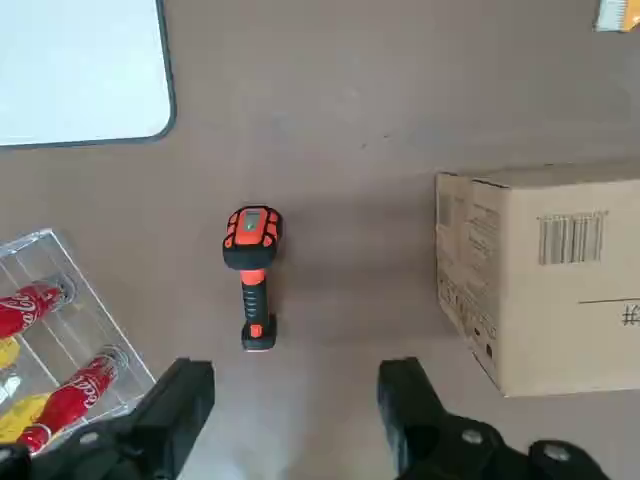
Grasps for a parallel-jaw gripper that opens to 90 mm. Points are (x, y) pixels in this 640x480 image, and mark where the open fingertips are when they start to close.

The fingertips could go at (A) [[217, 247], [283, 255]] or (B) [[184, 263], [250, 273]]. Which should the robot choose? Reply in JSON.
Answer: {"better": "A", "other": "slips"}

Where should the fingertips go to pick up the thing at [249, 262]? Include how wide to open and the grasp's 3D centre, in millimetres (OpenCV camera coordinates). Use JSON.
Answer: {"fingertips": [[217, 245], [285, 242]], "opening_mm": 90, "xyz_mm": [-94, 0, 509]}

